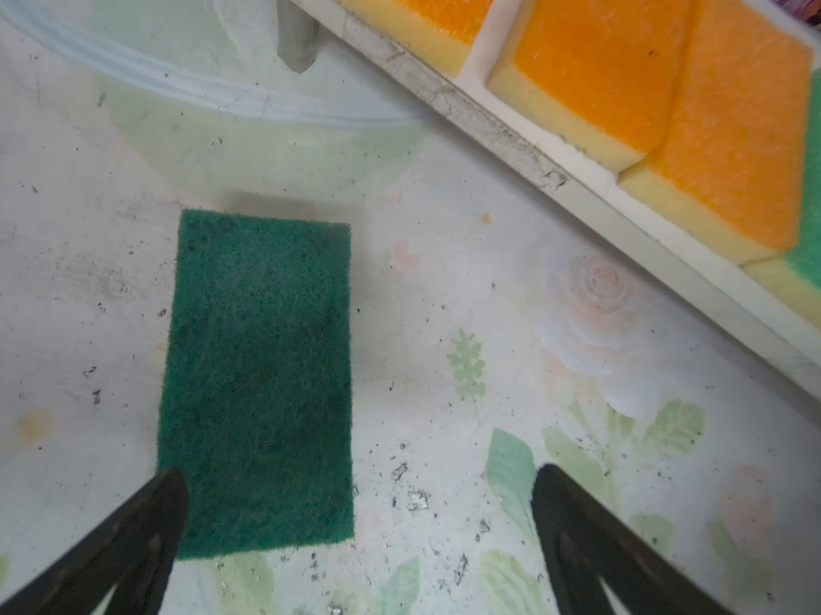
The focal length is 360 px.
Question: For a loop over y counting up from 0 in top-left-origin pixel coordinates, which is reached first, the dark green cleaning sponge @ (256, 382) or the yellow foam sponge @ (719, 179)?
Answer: The yellow foam sponge

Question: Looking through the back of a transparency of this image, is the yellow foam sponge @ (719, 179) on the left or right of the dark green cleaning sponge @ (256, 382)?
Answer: Left

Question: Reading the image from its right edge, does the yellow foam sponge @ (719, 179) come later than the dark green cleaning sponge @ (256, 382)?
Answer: No

